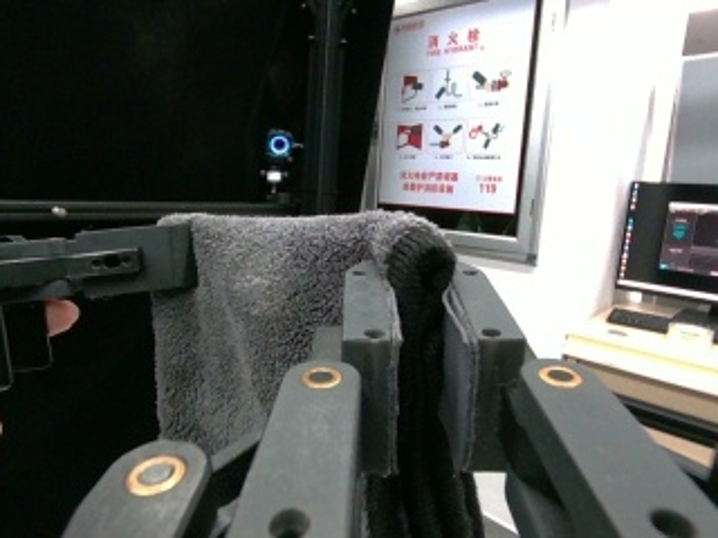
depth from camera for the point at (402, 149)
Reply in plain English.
It's about 5.3 feet away.
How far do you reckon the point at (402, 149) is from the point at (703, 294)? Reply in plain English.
Estimated: 3.4 feet.
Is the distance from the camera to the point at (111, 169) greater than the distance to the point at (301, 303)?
yes
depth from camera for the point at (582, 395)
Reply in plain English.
Its depth is about 0.2 feet.
